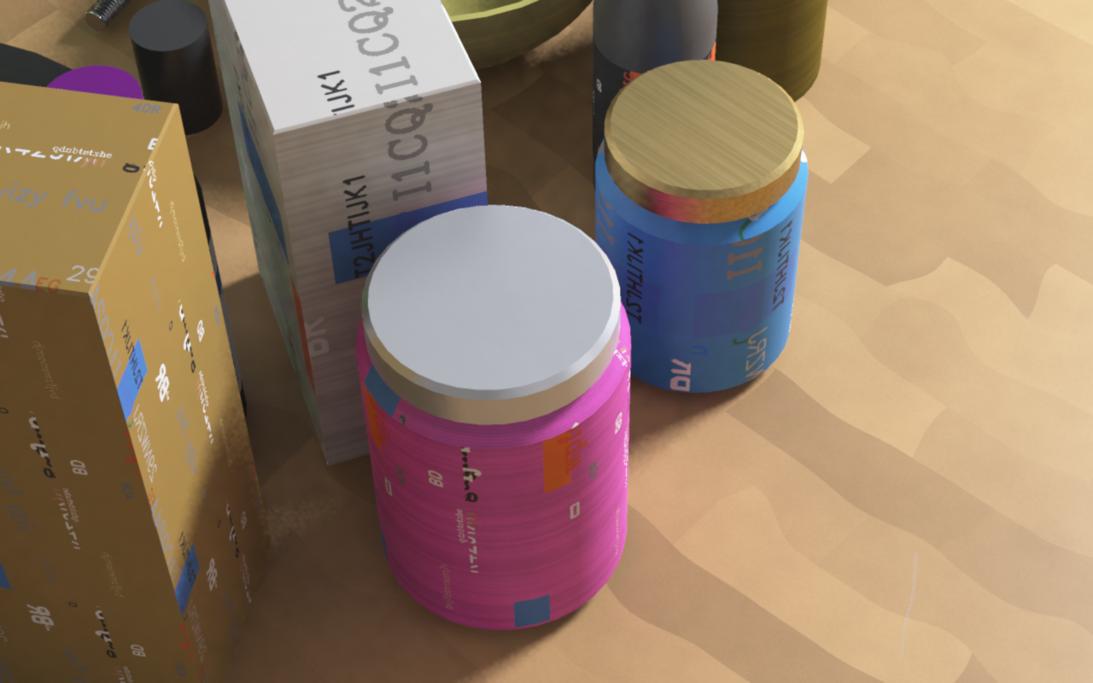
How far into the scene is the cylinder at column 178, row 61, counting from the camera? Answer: 768 mm.
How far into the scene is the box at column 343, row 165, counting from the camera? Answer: 589 mm.
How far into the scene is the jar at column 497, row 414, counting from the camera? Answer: 562 mm.
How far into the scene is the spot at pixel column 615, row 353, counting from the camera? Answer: 586 mm.
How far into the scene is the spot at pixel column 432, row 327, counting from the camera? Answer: 572 mm.
